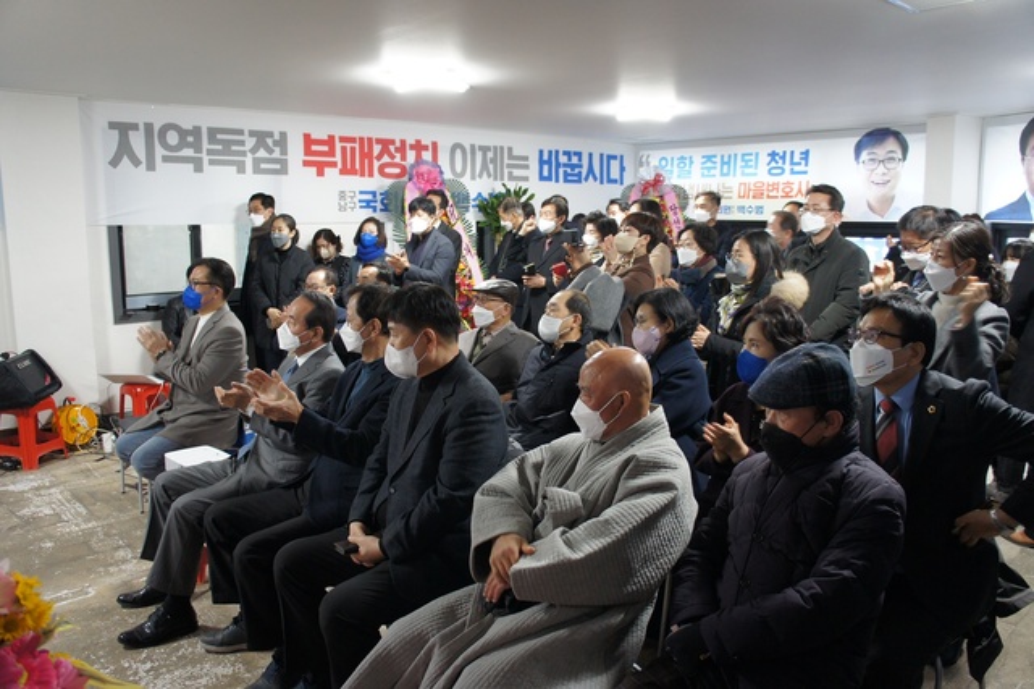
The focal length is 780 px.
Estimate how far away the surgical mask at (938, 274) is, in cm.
262.0
